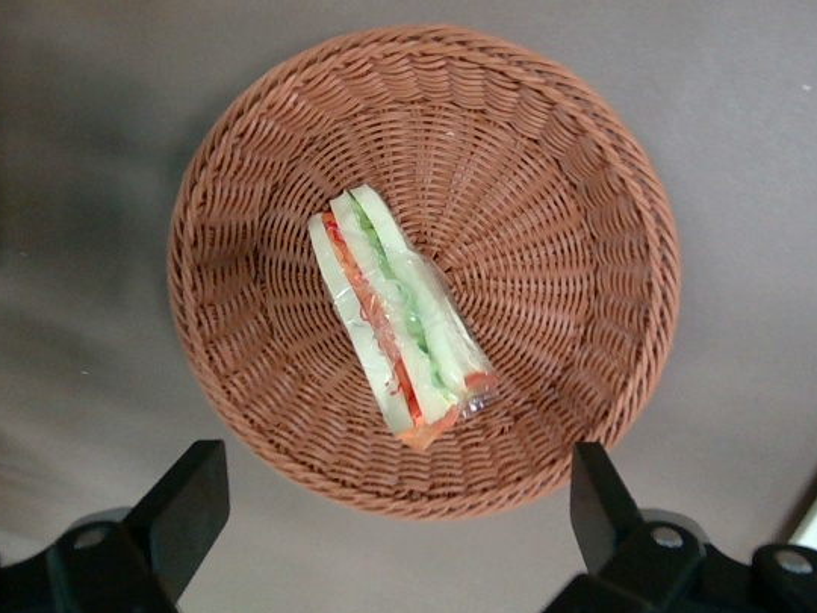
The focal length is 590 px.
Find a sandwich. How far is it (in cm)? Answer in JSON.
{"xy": [428, 371], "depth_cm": 27.7}
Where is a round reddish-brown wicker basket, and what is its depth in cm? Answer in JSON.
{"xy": [515, 179], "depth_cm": 35.3}
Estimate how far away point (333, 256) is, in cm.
33.2
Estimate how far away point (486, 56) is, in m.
0.298
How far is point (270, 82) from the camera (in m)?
0.312
